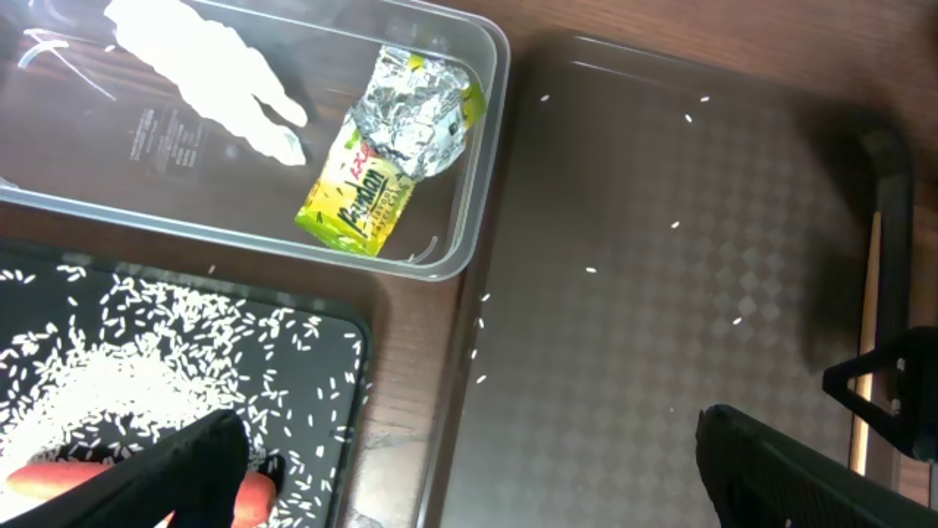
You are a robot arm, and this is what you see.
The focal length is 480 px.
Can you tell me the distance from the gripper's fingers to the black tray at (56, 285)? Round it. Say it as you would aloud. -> Thirty-one centimetres
